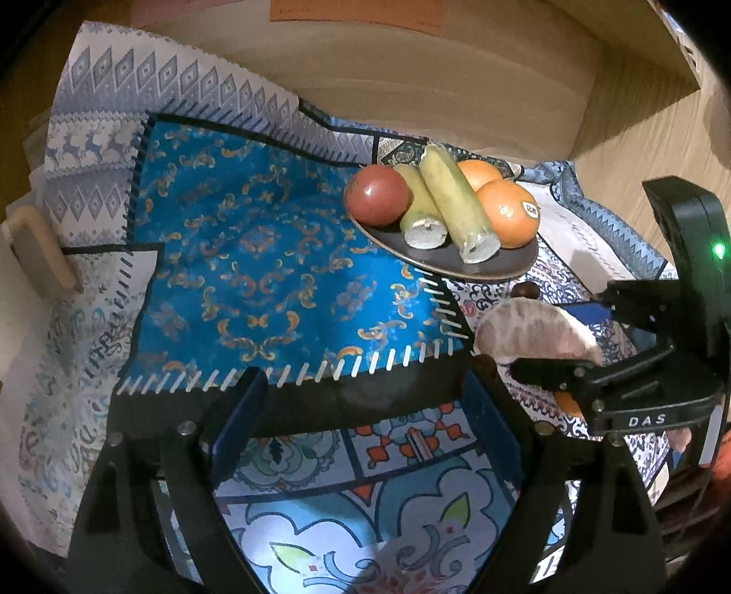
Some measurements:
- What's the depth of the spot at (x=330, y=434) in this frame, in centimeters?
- The depth is 12.0 cm.
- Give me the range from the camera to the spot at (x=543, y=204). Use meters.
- Maybe 0.364 m.
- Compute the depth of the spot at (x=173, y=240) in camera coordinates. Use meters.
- Maybe 0.198 m.
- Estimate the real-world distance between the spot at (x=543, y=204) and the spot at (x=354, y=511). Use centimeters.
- Approximately 45.8 cm.
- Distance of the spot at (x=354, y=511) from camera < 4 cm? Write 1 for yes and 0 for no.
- 0
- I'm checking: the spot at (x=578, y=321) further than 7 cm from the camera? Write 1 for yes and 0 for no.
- 1
